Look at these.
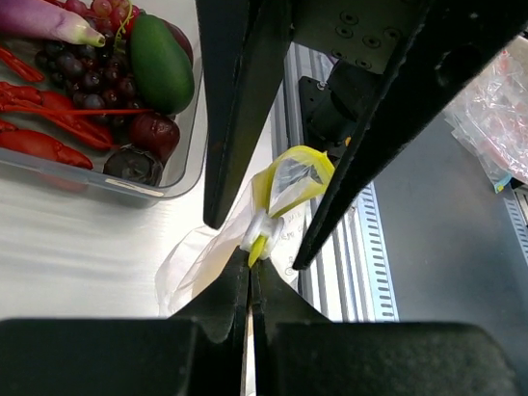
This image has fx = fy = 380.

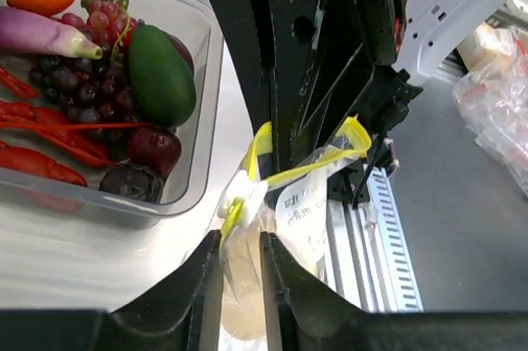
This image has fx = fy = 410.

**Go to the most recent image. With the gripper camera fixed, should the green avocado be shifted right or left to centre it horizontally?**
right

